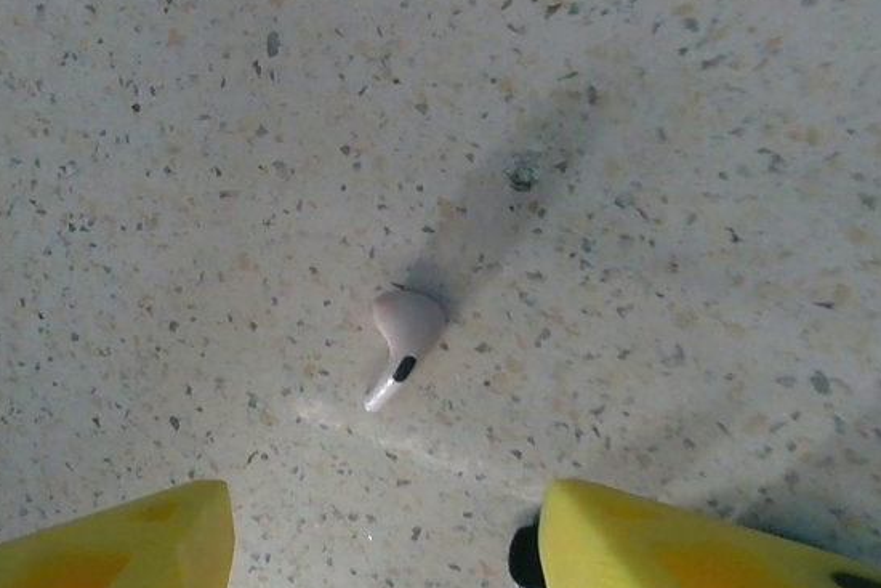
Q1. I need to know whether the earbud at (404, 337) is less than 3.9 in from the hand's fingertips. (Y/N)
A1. Y

